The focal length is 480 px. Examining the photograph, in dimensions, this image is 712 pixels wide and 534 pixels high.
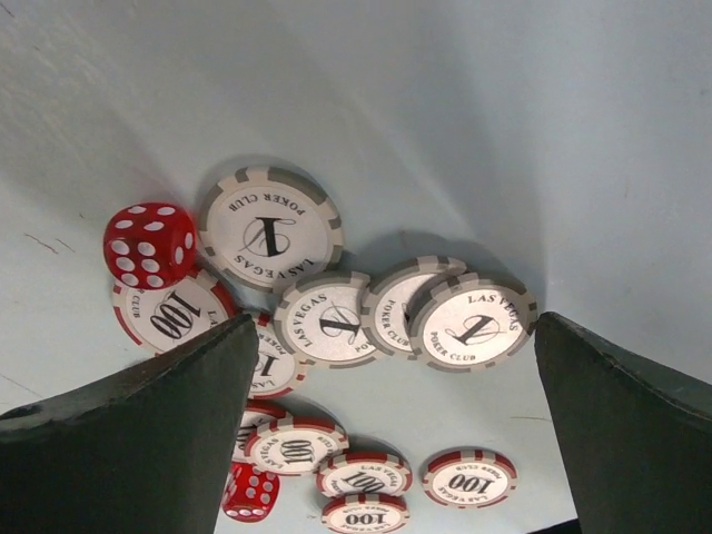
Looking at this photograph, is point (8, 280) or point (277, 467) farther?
point (277, 467)

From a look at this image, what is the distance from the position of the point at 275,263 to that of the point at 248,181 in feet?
0.085

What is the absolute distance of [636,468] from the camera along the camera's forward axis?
0.082 meters

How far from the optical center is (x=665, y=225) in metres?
0.125

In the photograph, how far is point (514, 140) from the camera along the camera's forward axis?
116 mm

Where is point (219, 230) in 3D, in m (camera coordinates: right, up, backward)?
(-0.037, 0.010, -0.136)

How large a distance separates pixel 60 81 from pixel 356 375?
0.389ft

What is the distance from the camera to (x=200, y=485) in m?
0.112

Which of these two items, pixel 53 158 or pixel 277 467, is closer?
pixel 53 158

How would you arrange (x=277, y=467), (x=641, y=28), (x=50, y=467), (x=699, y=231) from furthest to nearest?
(x=277, y=467), (x=699, y=231), (x=641, y=28), (x=50, y=467)

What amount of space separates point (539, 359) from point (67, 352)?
0.159 m

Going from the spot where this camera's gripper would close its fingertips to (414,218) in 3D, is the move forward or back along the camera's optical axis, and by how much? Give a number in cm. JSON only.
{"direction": "back", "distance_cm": 1.8}

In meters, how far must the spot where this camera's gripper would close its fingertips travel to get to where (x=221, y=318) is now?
0.054

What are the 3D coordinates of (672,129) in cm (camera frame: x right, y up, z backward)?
(7.7, 3.4, -11.0)

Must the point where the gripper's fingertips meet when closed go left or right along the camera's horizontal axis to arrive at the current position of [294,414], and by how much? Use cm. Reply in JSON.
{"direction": "left", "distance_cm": 3.5}

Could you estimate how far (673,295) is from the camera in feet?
0.452

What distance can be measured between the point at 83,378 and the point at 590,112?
18.7 cm

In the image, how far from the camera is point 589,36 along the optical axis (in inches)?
3.95

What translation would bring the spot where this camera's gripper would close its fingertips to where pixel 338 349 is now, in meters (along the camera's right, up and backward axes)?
(-0.017, -0.009, -0.007)

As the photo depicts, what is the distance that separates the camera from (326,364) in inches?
6.32

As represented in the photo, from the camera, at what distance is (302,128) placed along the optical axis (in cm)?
11.9

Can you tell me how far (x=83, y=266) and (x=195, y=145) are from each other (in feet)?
0.190

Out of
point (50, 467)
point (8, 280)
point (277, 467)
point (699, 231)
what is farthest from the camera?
point (277, 467)

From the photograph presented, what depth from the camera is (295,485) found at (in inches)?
8.33

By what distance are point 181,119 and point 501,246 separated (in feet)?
0.295

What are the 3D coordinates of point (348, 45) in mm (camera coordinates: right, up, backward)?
(-1, 50, -107)

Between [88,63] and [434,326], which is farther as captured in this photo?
[434,326]
